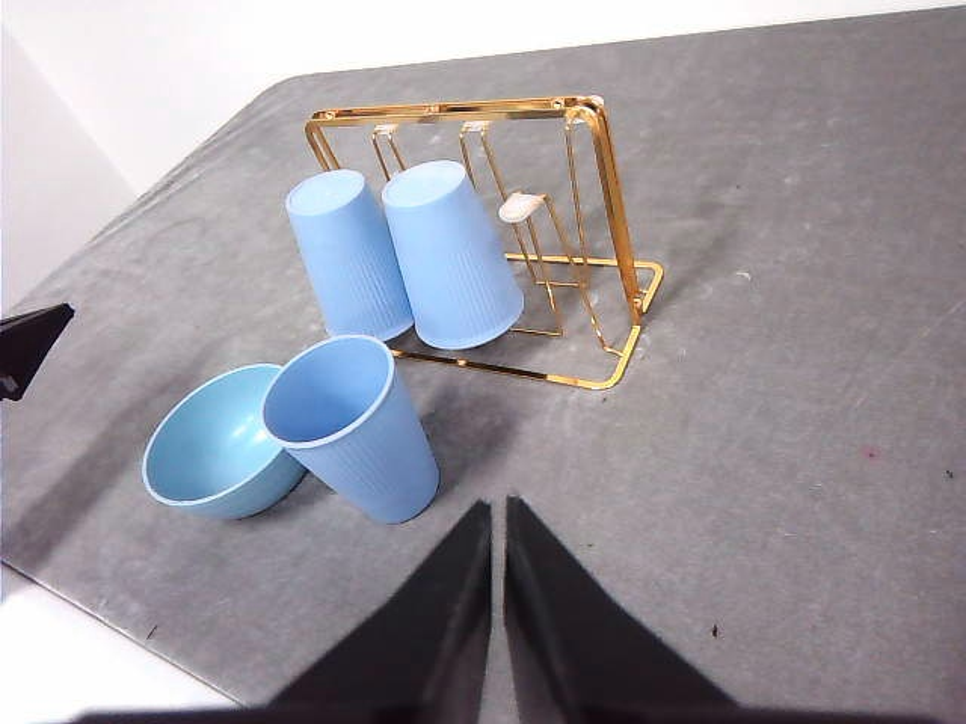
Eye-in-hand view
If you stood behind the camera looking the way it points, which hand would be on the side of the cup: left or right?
left
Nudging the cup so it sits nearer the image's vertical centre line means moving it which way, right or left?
right
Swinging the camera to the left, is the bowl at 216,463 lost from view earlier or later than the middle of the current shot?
later
